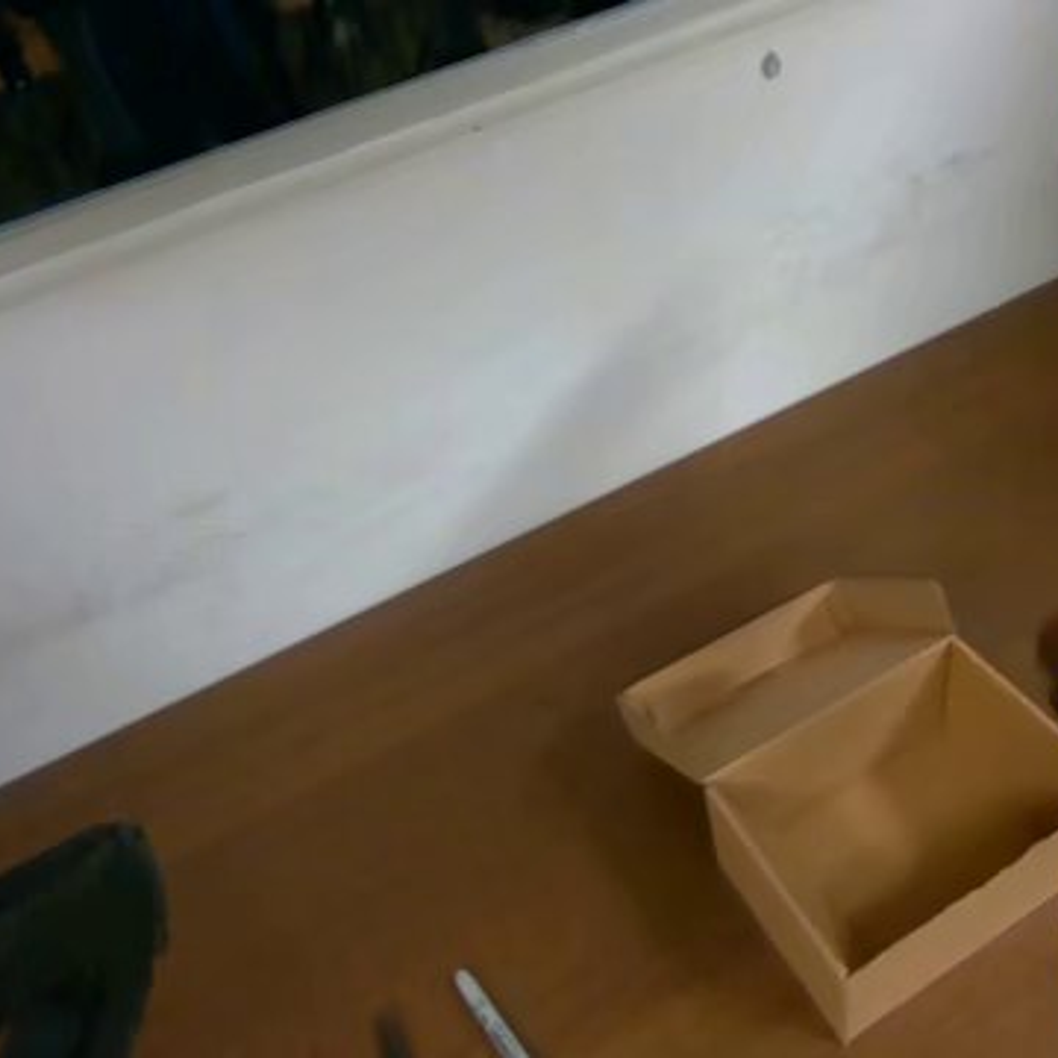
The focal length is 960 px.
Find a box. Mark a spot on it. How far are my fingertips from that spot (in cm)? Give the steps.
Where the fingertips would meet: at (615, 868), depth ≈ 9.5 cm
Box: at (906, 794), depth ≈ 64.3 cm
Ahead = object depth − fingertip depth = 64.3 − 9.5 = 54.8 cm
Right of the fingertips ≈ 19.1 cm
Down from the fingertips ≈ 14.5 cm
Distance = √(ahead² + right² + down²) = √(54.8² + 19.1² + 14.5²) = 59.8 cm
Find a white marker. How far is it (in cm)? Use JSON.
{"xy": [477, 997], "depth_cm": 59.1}
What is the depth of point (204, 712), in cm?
79.3
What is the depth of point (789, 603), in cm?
72.8
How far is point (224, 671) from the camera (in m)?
0.812
